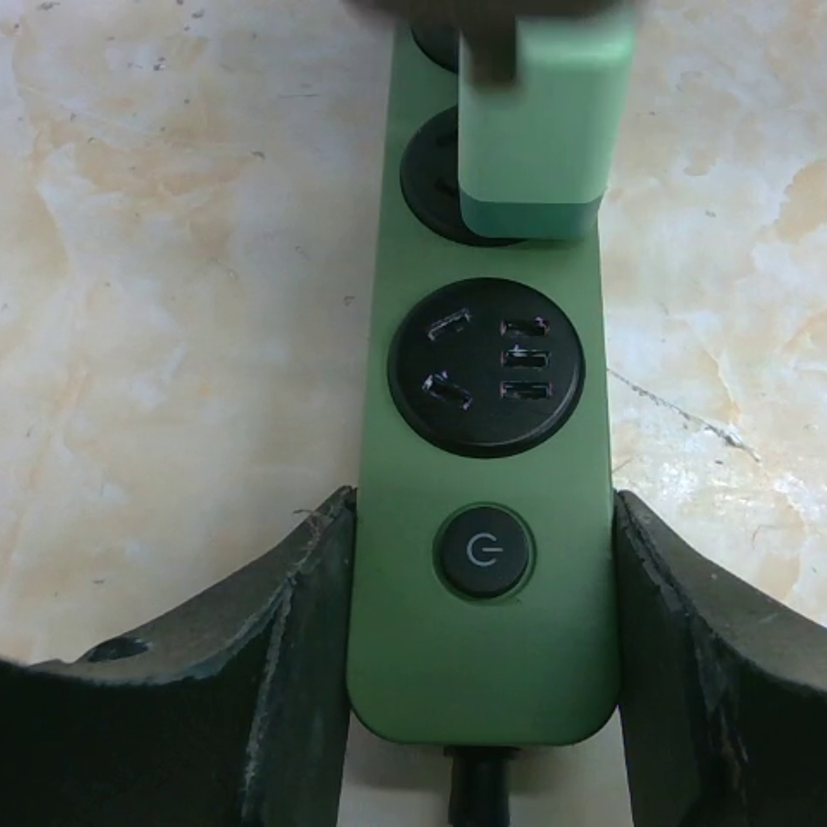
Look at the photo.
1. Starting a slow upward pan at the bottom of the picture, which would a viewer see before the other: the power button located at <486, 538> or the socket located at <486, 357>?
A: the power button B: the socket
A
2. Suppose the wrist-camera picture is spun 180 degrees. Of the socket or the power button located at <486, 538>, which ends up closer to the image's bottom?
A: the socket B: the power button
A
